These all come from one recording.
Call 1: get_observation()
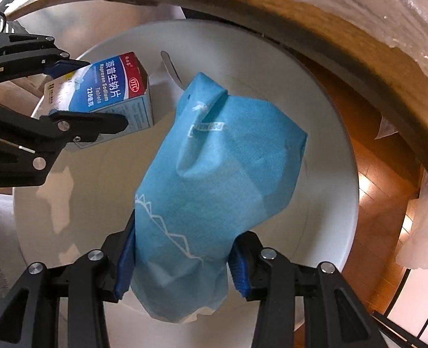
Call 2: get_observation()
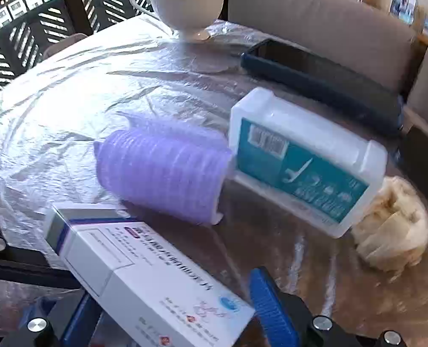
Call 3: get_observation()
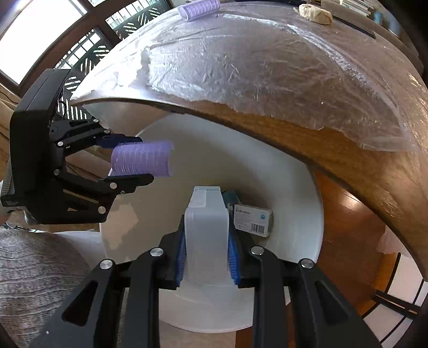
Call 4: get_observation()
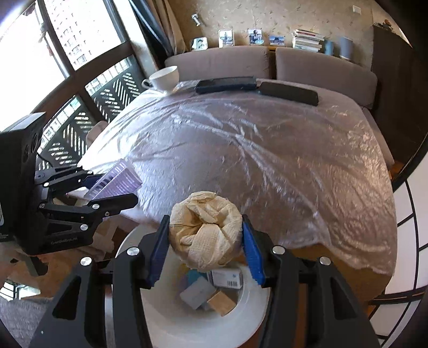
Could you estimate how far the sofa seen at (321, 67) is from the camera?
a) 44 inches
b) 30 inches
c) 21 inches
b)
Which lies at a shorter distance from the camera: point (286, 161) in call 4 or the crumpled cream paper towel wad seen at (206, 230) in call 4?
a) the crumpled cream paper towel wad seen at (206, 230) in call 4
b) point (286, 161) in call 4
a)
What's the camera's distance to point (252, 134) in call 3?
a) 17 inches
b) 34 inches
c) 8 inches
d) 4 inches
d)
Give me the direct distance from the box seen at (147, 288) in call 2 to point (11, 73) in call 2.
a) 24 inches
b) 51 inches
b)
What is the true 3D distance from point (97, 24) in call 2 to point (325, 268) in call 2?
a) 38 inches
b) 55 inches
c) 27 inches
b)
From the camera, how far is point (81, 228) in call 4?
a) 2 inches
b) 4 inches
b)
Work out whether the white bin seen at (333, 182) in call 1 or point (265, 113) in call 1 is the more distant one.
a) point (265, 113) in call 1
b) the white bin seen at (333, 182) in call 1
b)
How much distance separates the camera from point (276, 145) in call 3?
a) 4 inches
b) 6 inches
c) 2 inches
a)
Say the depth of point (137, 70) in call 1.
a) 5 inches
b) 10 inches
a)
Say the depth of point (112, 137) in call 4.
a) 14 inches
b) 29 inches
a)
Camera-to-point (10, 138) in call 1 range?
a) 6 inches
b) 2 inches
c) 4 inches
b)
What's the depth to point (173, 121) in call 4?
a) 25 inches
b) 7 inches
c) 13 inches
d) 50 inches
c)
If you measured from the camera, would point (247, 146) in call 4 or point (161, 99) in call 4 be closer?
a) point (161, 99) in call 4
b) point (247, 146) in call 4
b)
